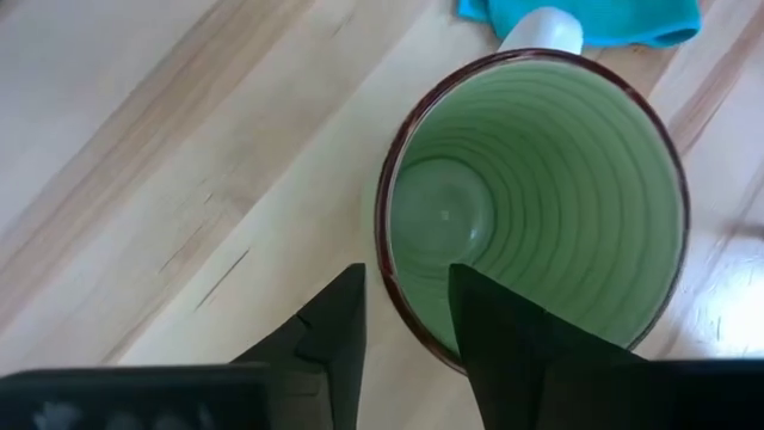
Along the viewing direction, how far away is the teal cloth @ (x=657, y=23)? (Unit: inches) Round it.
9 inches.

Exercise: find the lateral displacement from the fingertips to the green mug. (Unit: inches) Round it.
2 inches to the right.

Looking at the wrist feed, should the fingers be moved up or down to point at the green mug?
Up.

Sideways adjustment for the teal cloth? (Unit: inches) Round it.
6 inches to the right.

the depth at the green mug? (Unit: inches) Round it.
6 inches.

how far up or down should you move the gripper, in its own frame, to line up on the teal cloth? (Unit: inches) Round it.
3 inches up.

